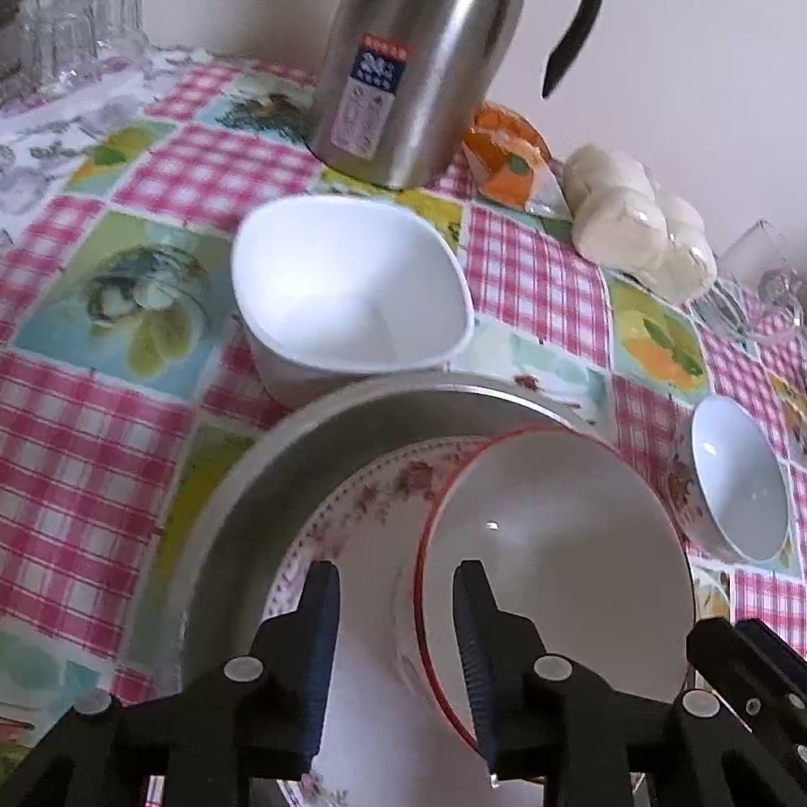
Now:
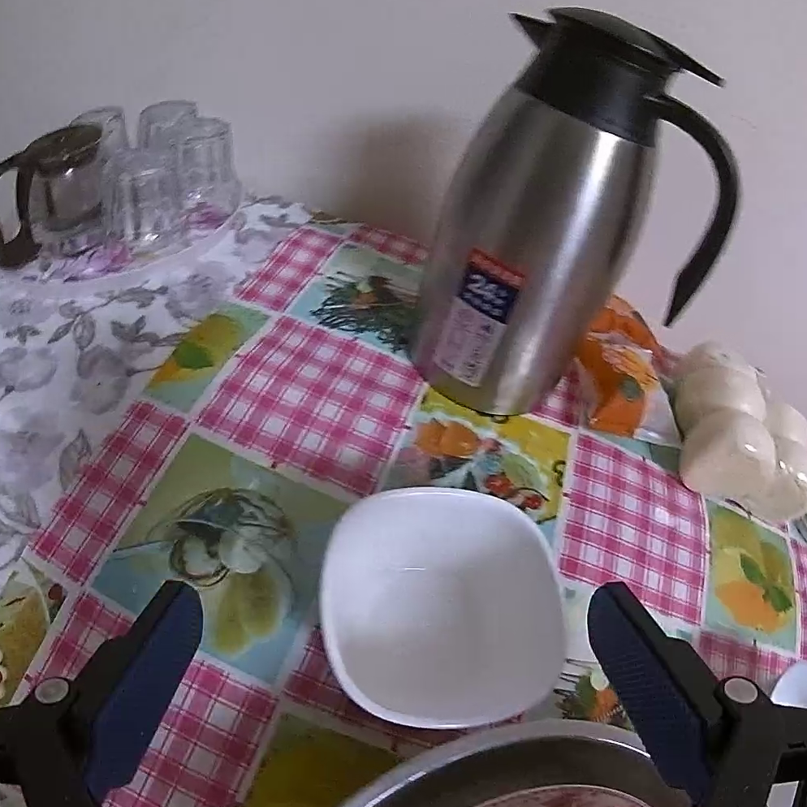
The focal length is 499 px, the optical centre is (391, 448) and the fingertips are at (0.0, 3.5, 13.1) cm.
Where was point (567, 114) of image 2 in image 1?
out of view
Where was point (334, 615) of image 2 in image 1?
[251, 299]
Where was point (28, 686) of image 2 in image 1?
out of view
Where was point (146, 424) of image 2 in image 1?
[65, 210]
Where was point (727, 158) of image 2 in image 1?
out of view
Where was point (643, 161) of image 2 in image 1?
out of view
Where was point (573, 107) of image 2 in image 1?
out of view
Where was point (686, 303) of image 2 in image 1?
[560, 77]
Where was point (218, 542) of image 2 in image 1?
[133, 287]
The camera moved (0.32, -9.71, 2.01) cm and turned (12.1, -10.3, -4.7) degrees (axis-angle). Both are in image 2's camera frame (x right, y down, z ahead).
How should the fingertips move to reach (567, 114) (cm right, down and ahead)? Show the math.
Match in image 1: out of view, so can't triangulate
Estimated depth ≈ 20.3 cm
Right of the camera ≈ 9.1 cm
Down from the camera ≈ -17.2 cm
Offset = (right, down, depth) − fingertips = (9.1, -17.2, 20.3) − (0.0, 3.5, 13.1) = (9.1, -20.7, 7.2) cm
Between the fingers? no
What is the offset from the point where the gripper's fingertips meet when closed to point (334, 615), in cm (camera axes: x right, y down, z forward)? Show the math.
Match in image 1: (251, 299)
Lens distortion: too large to triangulate
Estimated depth ≈ 19.8 cm
Right of the camera ≈ -2.4 cm
Down from the camera ≈ 6.9 cm
Offset = (right, down, depth) − fingertips = (-2.4, 6.9, 19.8) − (0.0, 3.5, 13.1) = (-2.4, 3.4, 6.7) cm
Between the fingers? no
